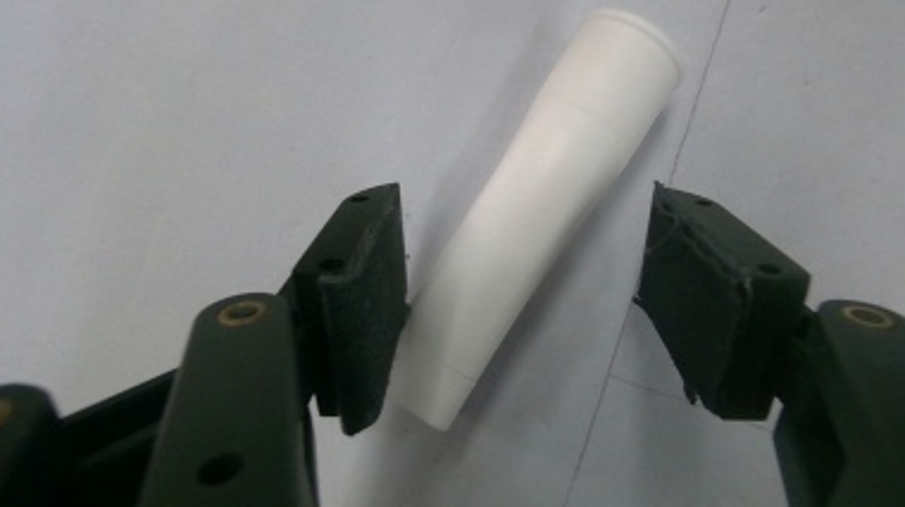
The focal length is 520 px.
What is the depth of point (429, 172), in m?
0.122
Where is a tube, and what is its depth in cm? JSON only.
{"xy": [608, 89], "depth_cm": 9.9}
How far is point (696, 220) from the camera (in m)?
0.092
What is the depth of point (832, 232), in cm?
11.8
